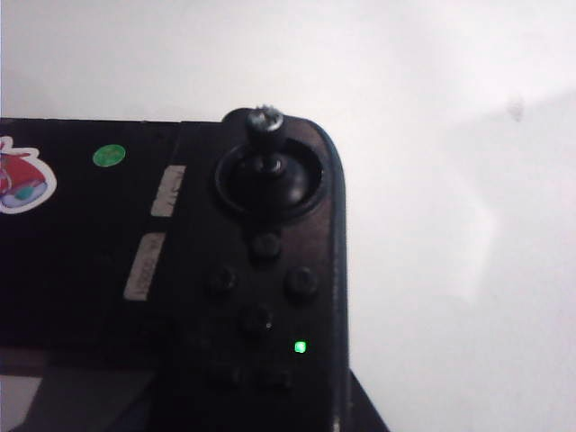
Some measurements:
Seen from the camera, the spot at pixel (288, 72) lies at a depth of 7.9 inches.
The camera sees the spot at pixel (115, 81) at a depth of 7.7 inches.
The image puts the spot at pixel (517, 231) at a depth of 5.9 inches.
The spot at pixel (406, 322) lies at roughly 5.2 inches from the camera.
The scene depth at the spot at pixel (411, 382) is 4.8 inches.
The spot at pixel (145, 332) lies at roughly 3.7 inches from the camera.
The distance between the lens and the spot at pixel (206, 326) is 3.4 inches.
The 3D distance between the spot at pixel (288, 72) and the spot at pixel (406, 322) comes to 5.1 inches.
